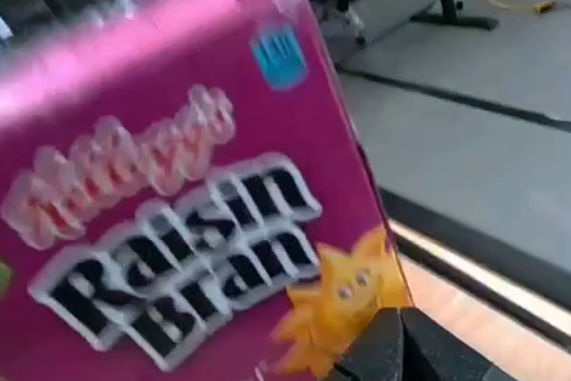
Question: left or right of the jaws: the magenta cereal box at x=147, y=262
Tell me briefly.
Answer: left

Question: wrist cam says up or down from the gripper's centerline for the magenta cereal box? Tell me briefly.
Answer: The answer is up.

